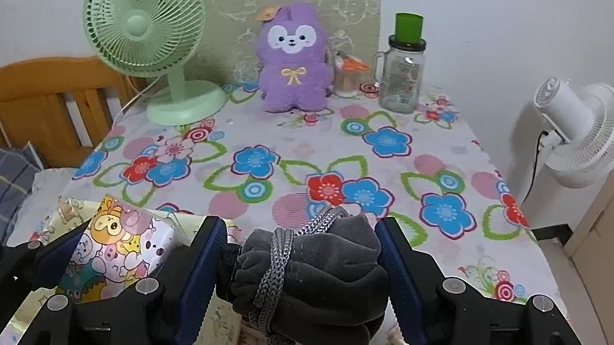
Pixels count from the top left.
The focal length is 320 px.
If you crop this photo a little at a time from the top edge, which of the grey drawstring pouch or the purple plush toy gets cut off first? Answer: the purple plush toy
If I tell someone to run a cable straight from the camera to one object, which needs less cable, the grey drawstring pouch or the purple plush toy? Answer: the grey drawstring pouch
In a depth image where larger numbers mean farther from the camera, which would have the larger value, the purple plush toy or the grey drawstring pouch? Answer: the purple plush toy
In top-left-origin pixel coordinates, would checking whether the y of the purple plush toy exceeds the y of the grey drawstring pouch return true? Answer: no
